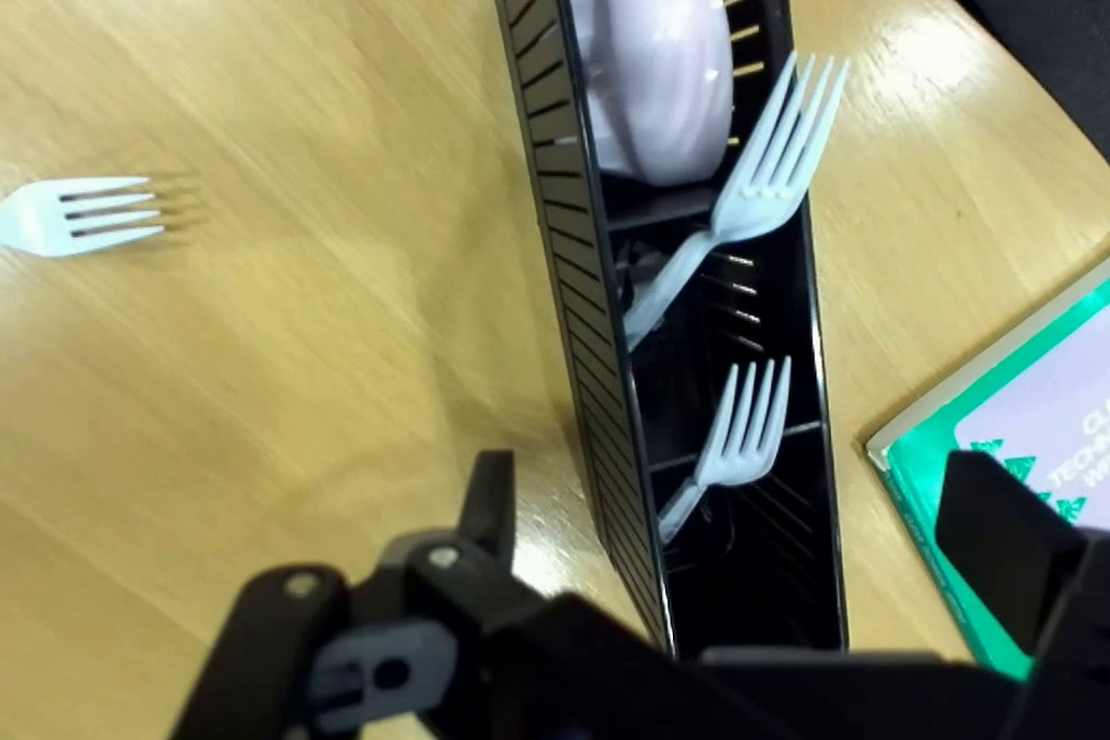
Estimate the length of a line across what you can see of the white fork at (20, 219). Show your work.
True size ≈ 2.0 cm
Endpoints: (18, 188), (23, 250)
Apparent size = √((23 - 18)² + (250 - 188)²) = 62 px
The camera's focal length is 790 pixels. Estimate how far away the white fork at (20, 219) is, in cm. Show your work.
Distance = focal length · true size / apparent size = 790 · 2.0 / 62 = 25.5 cm
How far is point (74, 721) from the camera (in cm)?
31.1
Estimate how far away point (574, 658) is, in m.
0.087
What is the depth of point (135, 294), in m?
0.276
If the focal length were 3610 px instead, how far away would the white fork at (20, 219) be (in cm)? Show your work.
Distance = focal length · true size / apparent size = 3610 · 2.0 / 62 = 116.5 cm
